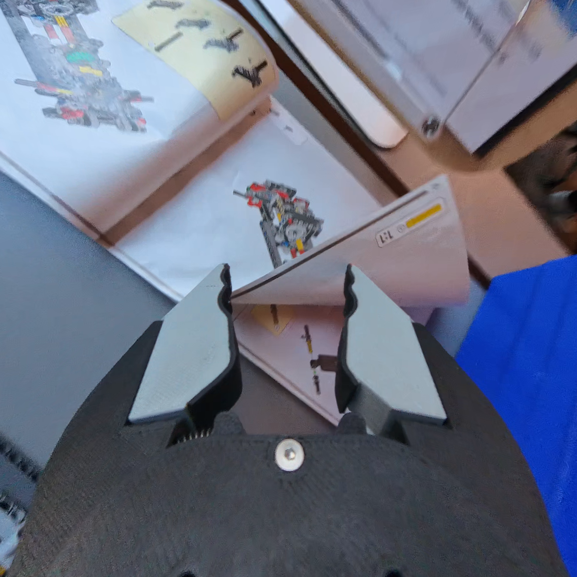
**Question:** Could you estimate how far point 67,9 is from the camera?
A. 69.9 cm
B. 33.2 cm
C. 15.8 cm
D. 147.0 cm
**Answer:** C

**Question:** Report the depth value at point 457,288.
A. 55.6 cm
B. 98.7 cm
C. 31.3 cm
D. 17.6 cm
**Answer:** D

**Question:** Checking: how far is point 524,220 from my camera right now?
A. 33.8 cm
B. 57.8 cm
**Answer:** A

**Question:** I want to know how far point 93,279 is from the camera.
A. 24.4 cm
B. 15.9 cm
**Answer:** B

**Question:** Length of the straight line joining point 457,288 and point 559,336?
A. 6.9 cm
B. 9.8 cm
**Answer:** B

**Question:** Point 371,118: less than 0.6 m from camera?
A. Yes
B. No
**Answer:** A

